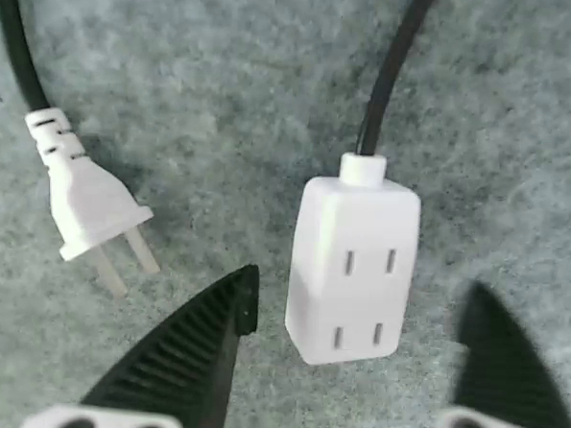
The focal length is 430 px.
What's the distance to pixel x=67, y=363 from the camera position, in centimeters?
15.4 cm.

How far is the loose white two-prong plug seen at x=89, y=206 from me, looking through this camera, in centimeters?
12.3 cm.

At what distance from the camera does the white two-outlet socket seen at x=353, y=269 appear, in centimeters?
11.4 cm.

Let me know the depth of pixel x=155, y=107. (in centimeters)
12.3 cm.

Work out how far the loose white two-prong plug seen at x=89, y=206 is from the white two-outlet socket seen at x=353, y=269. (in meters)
0.075 m.

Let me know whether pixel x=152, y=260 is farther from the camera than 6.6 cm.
Yes.

